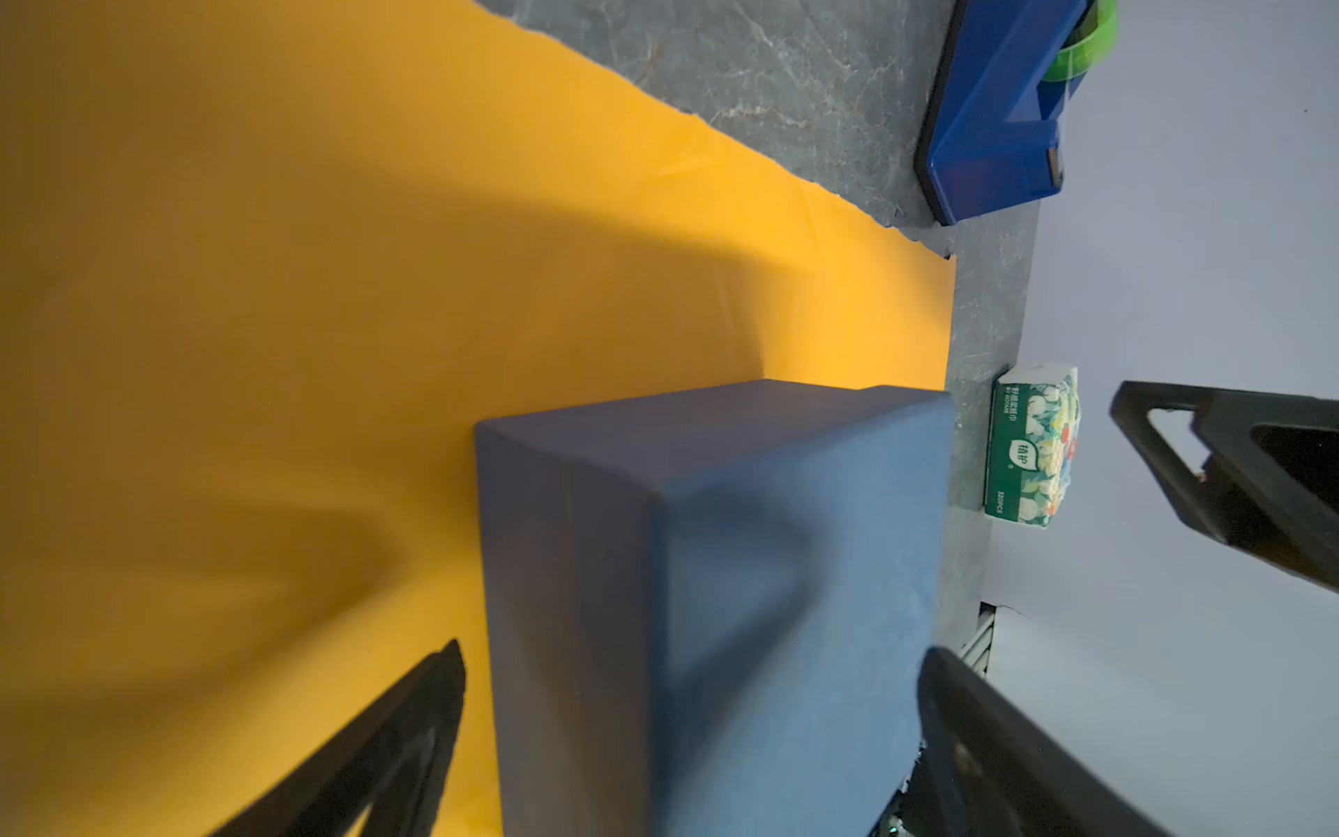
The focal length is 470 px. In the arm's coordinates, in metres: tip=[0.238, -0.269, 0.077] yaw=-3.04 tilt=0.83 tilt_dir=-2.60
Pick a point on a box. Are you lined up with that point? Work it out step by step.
Box: pixel (796, 507)
Going straight down, the gripper lands at: (674, 685)
Gap right in the image ≈ 0.023 m
Gap up in the image ≈ 0.032 m
Image right, in the arm's axes = (cos(yaw), sin(yaw)) = (cos(-3.04), sin(-3.04)) = (-0.995, -0.101)
Image up, in the arm's axes = (-sin(yaw), cos(yaw)) = (0.101, -0.995)
Move = gap right × image right + gap up × image up = 0.023 × (-0.995, -0.101) + 0.032 × (0.101, -0.995) = (-0.020, -0.034) m
Goal = tip + move = (0.238, -0.269) + (-0.020, -0.034) = (0.218, -0.303) m
Length of the move = √((-0.020)² + (-0.034)²) = 0.039 m
Lined up (within 0.02 m)? 0.039 ≥ 0.02, so no
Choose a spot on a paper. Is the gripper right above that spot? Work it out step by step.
Paper: pixel (291, 291)
Going straight down, the gripper lands at: (674, 685)
Gap right in the image ≈ -0.046 m
Gap up in the image ≈ 0.073 m
Image right, in the arm's axes = (cos(yaw), sin(yaw)) = (cos(-3.04), sin(-3.04)) = (-0.995, -0.101)
Image up, in the arm's axes = (-sin(yaw), cos(yaw)) = (0.101, -0.995)
Move = gap right × image right + gap up × image up = -0.046 × (-0.995, -0.101) + 0.073 × (0.101, -0.995) = (0.053, -0.068) m
Goal = tip + move = (0.238, -0.269) + (0.053, -0.068) = (0.291, -0.337) m
Length of the move = √(0.053² + (-0.068)²) = 0.086 m
Lined up (within 0.02 m)? 0.086 ≥ 0.02, so no
